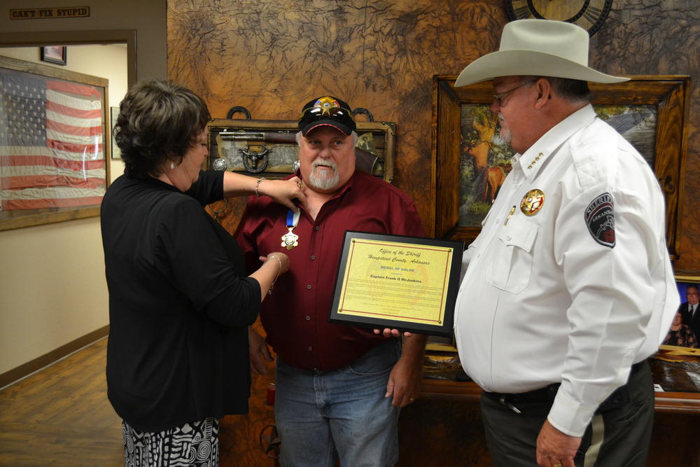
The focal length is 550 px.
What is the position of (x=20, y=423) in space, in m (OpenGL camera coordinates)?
(-2.24, -1.29, -3.78)

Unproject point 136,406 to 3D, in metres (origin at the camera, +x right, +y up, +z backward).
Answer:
(-0.62, -0.50, -1.60)

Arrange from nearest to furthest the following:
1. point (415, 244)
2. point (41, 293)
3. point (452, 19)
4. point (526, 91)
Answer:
point (526, 91) < point (415, 244) < point (452, 19) < point (41, 293)

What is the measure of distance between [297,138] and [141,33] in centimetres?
130

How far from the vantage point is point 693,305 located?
253 centimetres

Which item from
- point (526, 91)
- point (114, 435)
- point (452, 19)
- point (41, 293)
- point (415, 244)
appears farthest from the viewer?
point (41, 293)

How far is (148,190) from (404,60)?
147 cm

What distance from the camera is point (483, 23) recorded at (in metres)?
2.54

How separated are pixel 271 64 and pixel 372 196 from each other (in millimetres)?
1007

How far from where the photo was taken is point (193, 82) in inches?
106

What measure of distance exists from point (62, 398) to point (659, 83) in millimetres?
4389

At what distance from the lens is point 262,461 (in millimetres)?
2916

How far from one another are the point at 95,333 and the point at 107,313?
223 mm

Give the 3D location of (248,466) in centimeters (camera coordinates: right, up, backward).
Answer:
(-53, -123, -292)

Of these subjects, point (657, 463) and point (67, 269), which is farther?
point (67, 269)

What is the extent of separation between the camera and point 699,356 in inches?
97.9

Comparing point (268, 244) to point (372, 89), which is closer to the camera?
point (268, 244)

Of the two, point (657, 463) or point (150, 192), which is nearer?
point (150, 192)

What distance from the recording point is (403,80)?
260 cm

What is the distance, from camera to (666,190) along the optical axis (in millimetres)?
2475

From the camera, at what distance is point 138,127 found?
1.52m

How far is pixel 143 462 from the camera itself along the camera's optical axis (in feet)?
5.52

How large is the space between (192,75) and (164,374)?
5.36ft
